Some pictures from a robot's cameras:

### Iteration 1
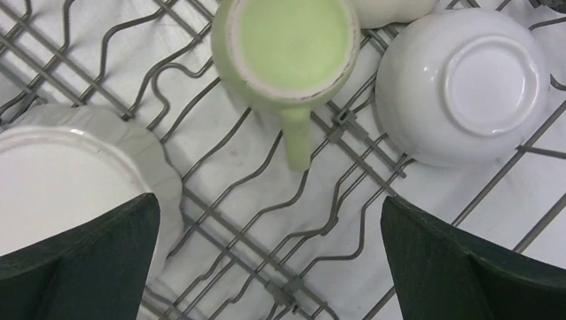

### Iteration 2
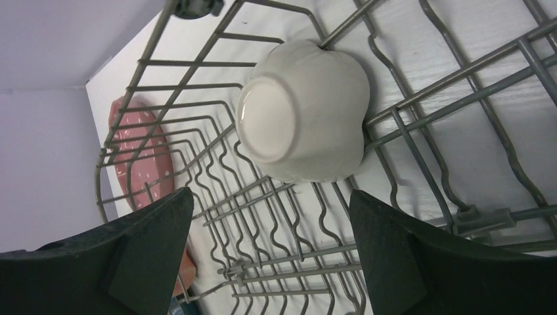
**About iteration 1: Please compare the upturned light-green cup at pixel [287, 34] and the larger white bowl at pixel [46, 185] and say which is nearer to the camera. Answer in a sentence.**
That would be the upturned light-green cup.

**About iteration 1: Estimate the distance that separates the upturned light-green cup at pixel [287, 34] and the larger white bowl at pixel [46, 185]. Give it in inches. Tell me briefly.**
About 6.2 in apart.

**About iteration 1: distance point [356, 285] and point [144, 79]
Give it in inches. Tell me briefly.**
~8.8 in

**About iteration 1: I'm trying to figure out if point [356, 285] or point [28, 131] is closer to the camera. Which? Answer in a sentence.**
That's point [28, 131].

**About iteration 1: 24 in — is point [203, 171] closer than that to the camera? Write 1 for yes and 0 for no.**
1

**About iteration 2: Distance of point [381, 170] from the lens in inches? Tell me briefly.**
About 6.8 in from the camera.

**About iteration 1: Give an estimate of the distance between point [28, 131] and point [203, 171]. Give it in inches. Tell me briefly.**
Somewhere around 4.4 in.

